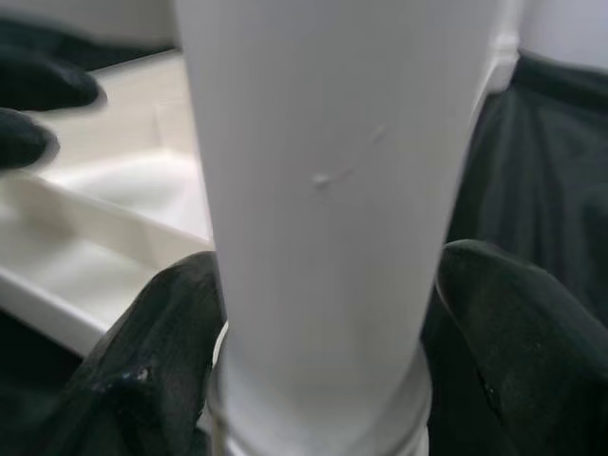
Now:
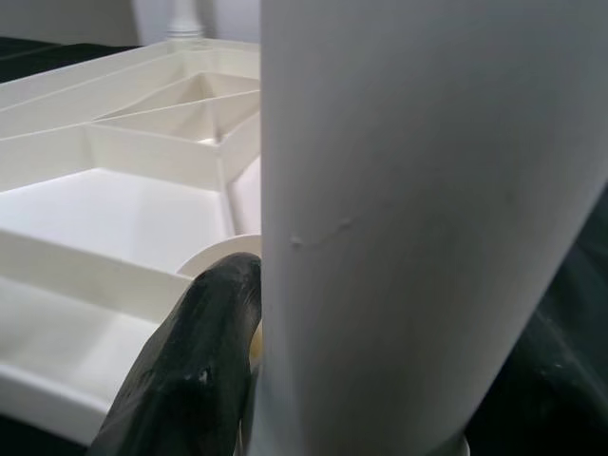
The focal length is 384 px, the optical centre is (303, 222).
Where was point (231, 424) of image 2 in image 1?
on the gripper
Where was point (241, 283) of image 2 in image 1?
on the gripper
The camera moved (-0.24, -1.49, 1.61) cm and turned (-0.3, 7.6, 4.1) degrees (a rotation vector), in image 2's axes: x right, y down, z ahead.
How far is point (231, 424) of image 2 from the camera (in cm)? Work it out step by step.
Match in image 1: it moves with the camera, so can't triangulate
Estimated depth ≈ 6.1 cm
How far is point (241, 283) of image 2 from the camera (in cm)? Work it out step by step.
Match in image 1: it moves with the camera, so can't triangulate
Estimated depth ≈ 7.3 cm
